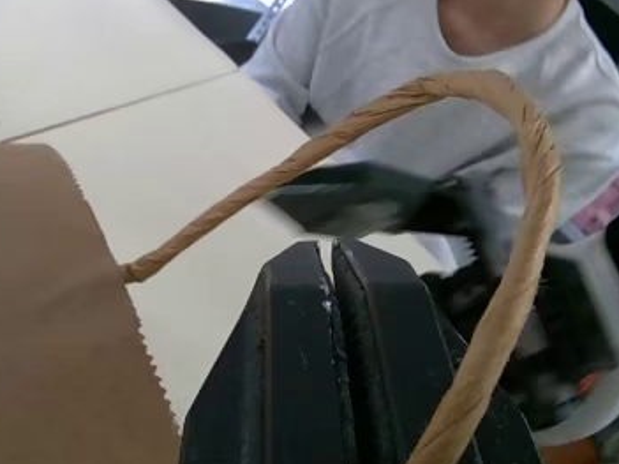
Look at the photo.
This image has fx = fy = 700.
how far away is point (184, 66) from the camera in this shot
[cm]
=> 62.1
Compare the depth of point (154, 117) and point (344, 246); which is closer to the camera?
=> point (344, 246)
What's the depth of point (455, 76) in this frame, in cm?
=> 9.7
